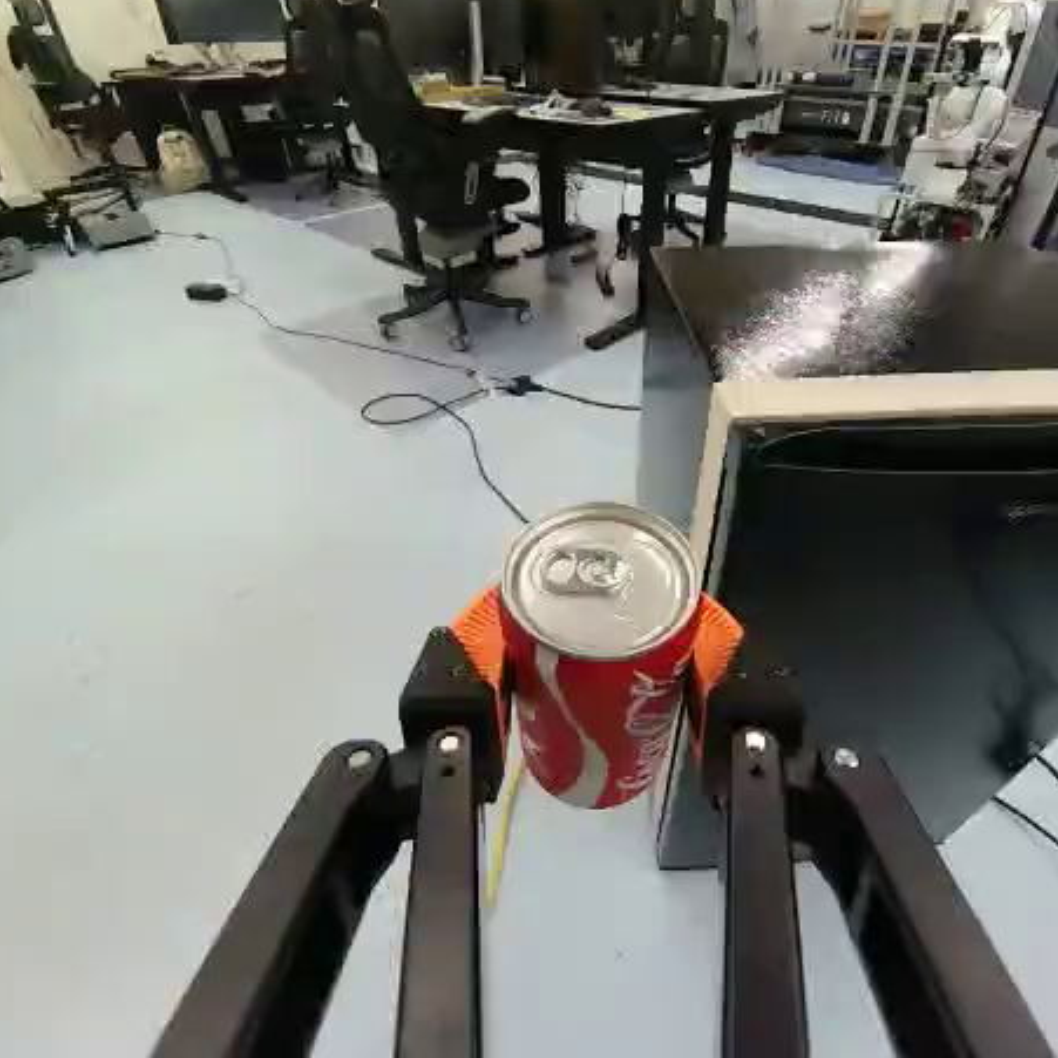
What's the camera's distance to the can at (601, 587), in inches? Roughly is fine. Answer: About 6in from the camera.
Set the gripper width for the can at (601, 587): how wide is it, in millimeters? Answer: Looks like 51mm.
